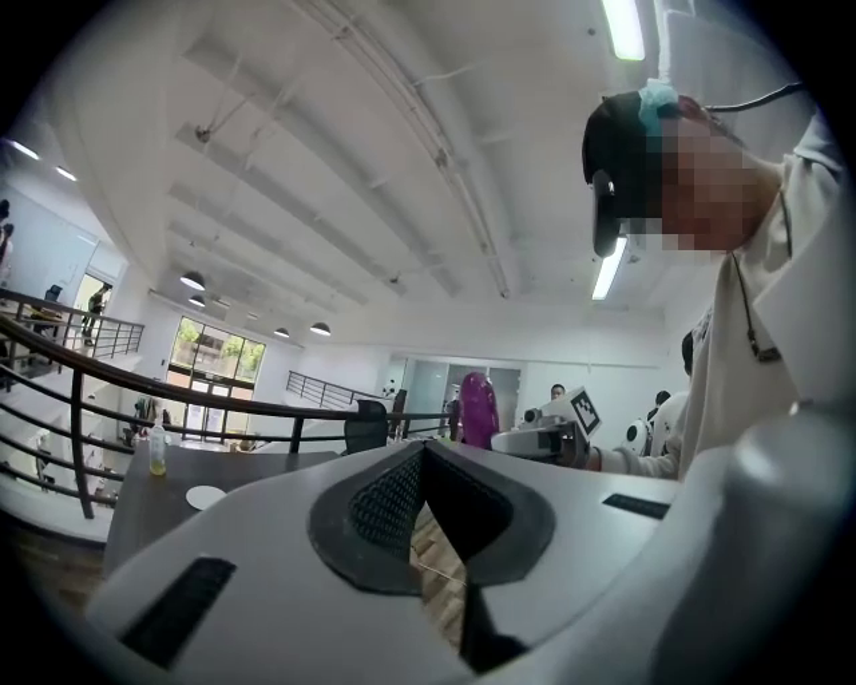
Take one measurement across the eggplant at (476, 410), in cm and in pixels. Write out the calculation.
Real size ≈ 4.1 cm
Opposite edges: (461, 412), (497, 409)
Apparent size = √((497 - 461)² + (412 - 409)²) = 36 px
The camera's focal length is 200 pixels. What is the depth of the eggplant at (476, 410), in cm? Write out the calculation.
Depth = focal length × real size / apparent size = 200 × 4.1 / 36 = 22.8 cm
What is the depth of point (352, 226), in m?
3.167
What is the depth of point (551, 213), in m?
2.016
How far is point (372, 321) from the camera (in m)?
5.921
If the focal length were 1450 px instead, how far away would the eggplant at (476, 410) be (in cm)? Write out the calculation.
Depth = focal length × real size / apparent size = 1450 × 4.1 / 36 = 165.1 cm
